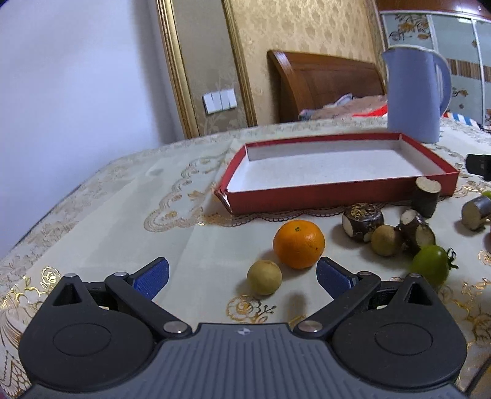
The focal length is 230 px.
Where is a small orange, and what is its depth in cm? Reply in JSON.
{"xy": [299, 243], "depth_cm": 17.2}
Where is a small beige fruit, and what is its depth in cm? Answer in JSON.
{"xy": [264, 277], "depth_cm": 15.7}
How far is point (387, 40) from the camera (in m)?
2.33
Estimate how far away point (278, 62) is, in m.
1.12
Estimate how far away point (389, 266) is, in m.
0.16
